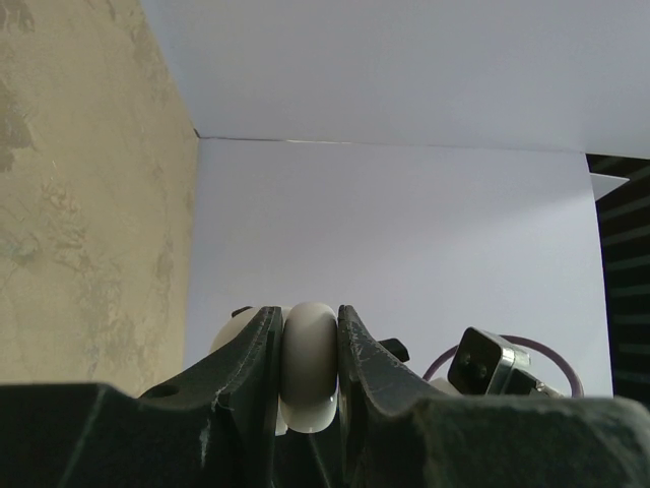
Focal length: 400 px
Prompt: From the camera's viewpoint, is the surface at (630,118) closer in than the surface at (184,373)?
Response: no

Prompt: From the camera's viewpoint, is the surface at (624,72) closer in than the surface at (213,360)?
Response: no

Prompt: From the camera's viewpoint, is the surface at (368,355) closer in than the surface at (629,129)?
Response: yes

